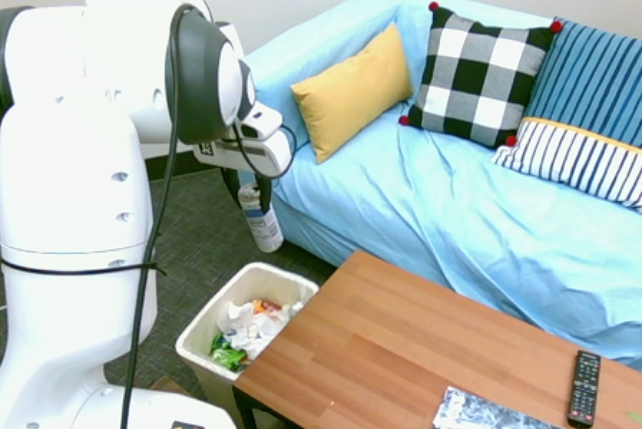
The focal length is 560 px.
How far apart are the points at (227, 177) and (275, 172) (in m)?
0.13
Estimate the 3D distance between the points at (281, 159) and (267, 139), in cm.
4.4
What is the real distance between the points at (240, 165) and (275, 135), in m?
0.10
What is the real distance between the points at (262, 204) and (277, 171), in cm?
10.6
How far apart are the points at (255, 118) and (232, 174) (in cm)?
15.3
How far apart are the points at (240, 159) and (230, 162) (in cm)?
2.8
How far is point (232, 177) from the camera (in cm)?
107.0
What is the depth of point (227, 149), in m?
1.01
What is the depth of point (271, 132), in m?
0.95
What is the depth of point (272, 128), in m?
0.95
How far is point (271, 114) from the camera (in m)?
0.96
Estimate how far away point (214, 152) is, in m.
1.04
